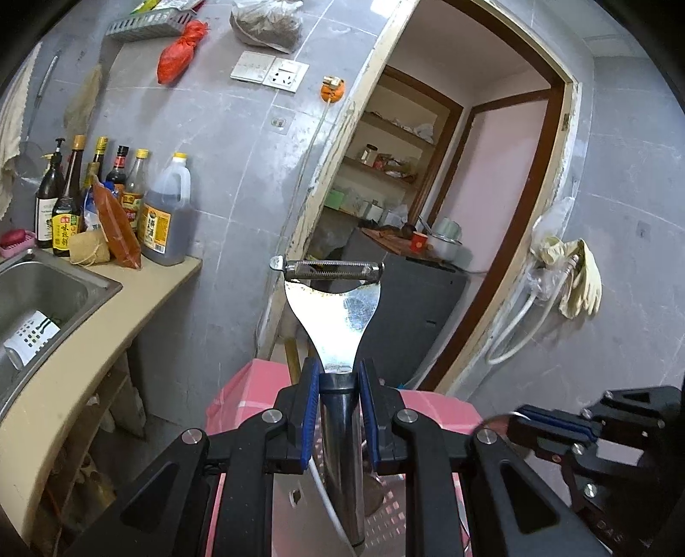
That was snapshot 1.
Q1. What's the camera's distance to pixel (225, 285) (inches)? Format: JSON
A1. {"value_in": 25.4}

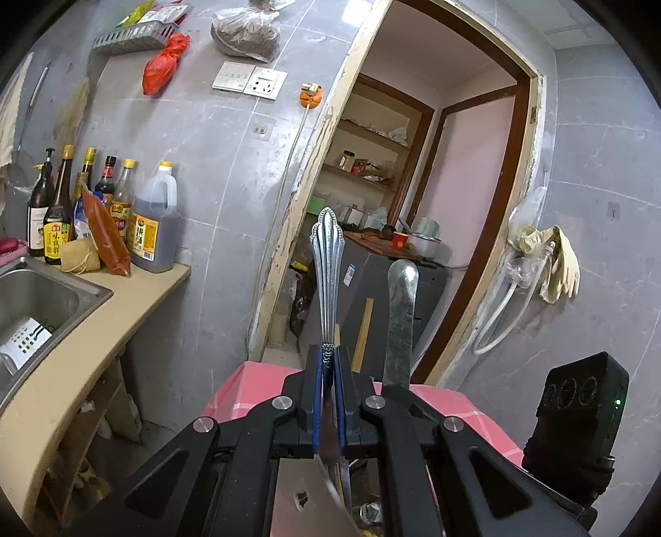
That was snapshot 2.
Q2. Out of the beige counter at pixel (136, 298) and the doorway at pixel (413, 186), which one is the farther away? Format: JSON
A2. {"value": "doorway"}

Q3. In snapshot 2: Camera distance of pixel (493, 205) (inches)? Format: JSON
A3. {"value_in": 31.2}

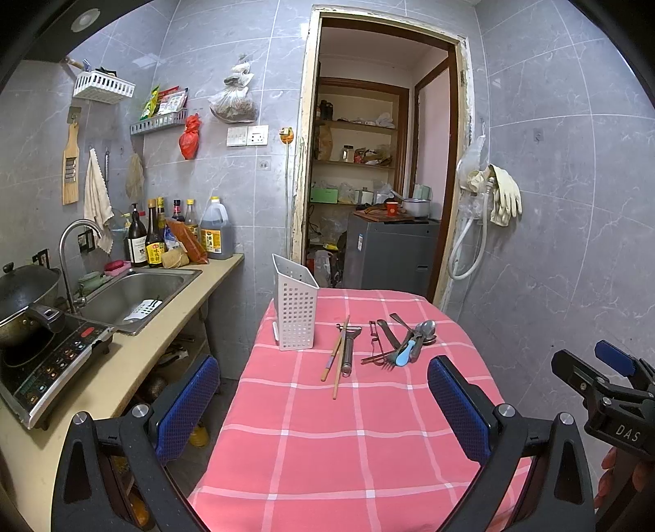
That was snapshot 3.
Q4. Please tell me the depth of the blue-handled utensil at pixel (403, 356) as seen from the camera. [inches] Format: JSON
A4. {"value_in": 18.7}

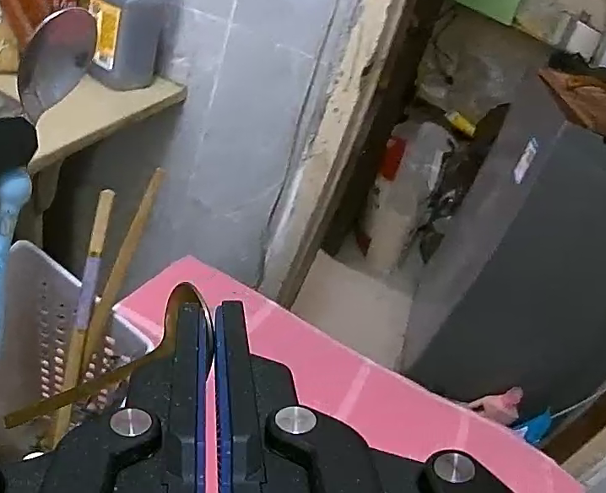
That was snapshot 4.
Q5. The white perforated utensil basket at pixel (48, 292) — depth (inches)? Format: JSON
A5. {"value_in": 9.2}

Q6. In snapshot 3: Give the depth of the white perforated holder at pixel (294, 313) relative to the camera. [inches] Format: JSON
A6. {"value_in": 18.2}

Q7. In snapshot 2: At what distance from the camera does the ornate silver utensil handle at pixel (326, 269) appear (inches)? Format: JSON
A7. {"value_in": 5.5}

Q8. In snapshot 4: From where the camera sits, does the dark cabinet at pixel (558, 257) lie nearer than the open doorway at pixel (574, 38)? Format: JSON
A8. {"value": true}

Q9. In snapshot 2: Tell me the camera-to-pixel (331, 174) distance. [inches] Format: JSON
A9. {"value_in": 72.8}

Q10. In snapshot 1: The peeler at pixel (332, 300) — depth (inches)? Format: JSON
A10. {"value_in": 5.4}

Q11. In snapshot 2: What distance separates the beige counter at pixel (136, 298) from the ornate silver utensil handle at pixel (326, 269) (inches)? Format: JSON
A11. {"value_in": 17.1}

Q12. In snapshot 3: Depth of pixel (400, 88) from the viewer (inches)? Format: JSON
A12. {"value_in": 66.9}

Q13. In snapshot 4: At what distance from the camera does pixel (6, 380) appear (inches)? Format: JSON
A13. {"value_in": 9.3}

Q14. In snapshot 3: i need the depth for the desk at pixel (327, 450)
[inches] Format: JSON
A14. {"value_in": 10.7}

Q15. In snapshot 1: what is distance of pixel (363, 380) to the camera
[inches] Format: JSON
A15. {"value_in": 4.0}

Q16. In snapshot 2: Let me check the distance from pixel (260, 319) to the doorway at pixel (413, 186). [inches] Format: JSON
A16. {"value_in": 63.7}

